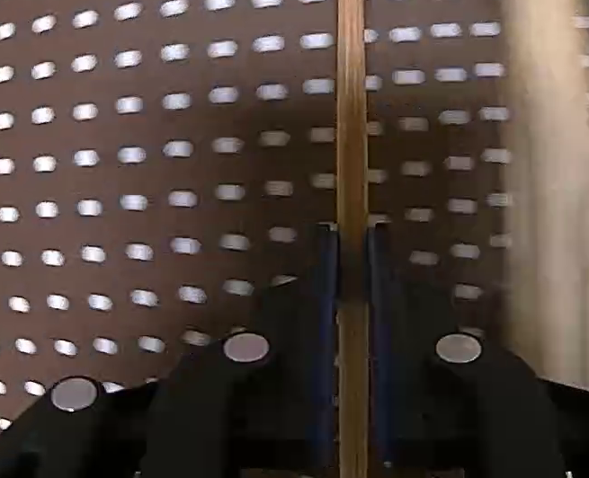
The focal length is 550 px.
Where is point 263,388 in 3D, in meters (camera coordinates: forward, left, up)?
(0.081, 0.005, -0.022)

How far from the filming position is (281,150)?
11.1 centimetres

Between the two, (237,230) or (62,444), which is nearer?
(62,444)

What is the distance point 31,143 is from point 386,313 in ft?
0.25

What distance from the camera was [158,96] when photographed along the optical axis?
4.22 inches

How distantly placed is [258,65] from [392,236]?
0.149ft

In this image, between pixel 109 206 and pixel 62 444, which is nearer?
pixel 62 444

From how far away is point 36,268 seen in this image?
10.9 cm

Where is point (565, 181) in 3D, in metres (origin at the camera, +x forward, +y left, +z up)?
(0.118, -0.062, 0.011)

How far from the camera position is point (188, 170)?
110 millimetres

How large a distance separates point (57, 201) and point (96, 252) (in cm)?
1.3

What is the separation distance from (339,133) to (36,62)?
2.59 inches

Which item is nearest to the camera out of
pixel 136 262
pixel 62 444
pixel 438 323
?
pixel 62 444

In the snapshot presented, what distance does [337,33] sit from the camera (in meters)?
0.11

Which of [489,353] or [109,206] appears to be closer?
[489,353]

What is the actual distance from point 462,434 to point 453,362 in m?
0.01

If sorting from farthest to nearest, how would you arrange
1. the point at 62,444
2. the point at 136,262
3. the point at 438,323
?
1. the point at 136,262
2. the point at 438,323
3. the point at 62,444

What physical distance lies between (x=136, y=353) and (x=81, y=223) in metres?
0.03

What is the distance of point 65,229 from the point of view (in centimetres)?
10.9

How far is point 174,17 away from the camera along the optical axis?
4.15 inches

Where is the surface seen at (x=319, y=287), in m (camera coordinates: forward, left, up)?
(0.099, -0.004, -0.009)

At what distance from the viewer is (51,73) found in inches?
4.12

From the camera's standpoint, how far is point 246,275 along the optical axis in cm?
11.4
